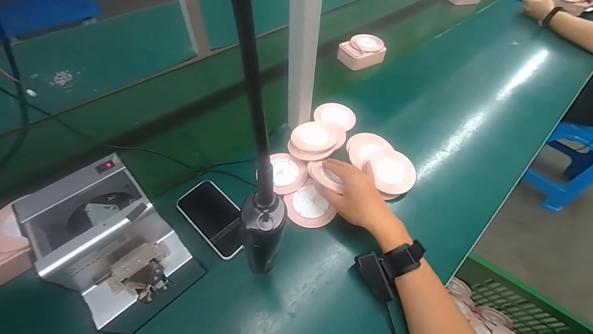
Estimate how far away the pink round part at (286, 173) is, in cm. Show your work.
Edges: (286, 153), (286, 194)
Actual size ~ 8.6 cm
Size in the image = 194 - 153 = 41 px
Focal length ~ 250 px
Depth = focal length * actual size / size in the image = 250 * 8.6 / 41 = 52.4 cm
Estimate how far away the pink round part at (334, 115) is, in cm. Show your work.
Edges: (314, 110), (355, 124)
Actual size ~ 10.7 cm
Size in the image = sqrt((355 - 314)**2 + (124 - 110)**2) = 43 px
Depth = focal length * actual size / size in the image = 250 * 10.7 / 43 = 62.2 cm
